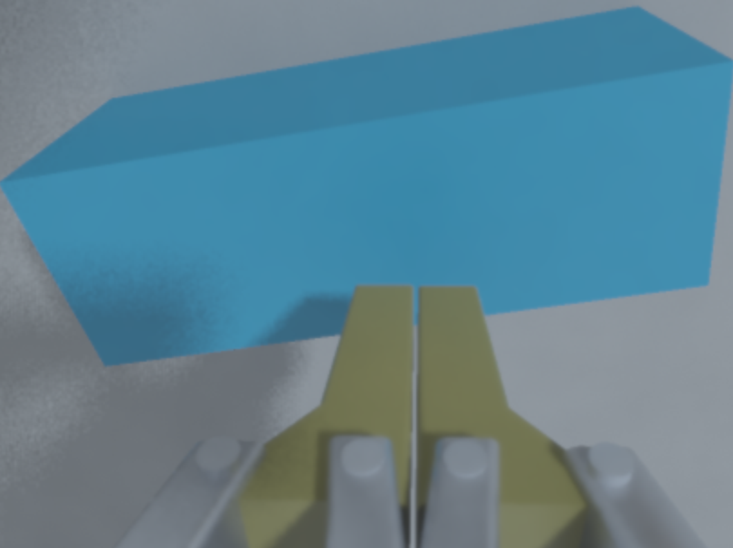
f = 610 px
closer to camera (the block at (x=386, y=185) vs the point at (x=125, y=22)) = The block at (x=386, y=185)
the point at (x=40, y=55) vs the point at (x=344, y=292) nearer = The point at (x=344, y=292)
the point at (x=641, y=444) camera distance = 205 mm
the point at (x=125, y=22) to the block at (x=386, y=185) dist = 78 mm
